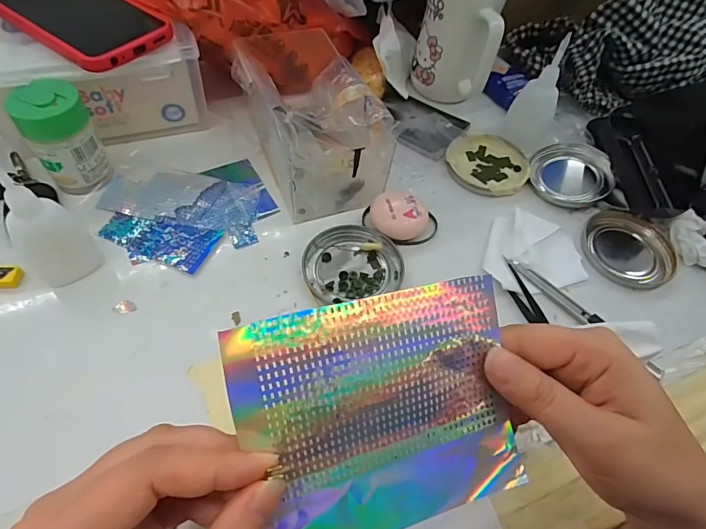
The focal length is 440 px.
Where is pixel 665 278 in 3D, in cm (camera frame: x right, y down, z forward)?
(26.6, 1.2, 37.3)

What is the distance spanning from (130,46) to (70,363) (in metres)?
0.241

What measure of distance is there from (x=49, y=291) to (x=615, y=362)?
0.368m

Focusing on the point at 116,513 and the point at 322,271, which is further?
the point at 322,271

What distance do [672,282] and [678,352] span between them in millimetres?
67

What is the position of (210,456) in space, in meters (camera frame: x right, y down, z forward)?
(-0.052, 0.070, 0.161)

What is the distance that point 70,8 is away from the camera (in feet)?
2.022

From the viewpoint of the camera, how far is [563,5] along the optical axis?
0.534 meters

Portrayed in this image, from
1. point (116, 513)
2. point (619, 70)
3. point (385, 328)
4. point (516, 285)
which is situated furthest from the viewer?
point (619, 70)

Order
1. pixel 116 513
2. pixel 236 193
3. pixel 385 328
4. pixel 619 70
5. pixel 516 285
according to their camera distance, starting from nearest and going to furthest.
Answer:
pixel 116 513 < pixel 385 328 < pixel 516 285 < pixel 236 193 < pixel 619 70

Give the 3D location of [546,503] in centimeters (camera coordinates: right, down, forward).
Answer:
(11.9, 14.7, 26.9)

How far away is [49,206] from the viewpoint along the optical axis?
0.292 meters

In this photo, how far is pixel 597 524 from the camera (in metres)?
0.264

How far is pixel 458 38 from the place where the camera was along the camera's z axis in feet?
1.422

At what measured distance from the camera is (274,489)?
164mm

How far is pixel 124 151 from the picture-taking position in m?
0.402

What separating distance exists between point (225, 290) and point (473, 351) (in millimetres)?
206

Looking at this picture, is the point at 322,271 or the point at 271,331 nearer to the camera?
the point at 271,331

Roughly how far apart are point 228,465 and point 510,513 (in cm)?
19.2

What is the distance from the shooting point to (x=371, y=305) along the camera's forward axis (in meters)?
0.185

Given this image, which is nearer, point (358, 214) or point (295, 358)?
point (295, 358)

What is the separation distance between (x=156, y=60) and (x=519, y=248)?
34.0cm

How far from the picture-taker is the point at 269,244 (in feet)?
1.197
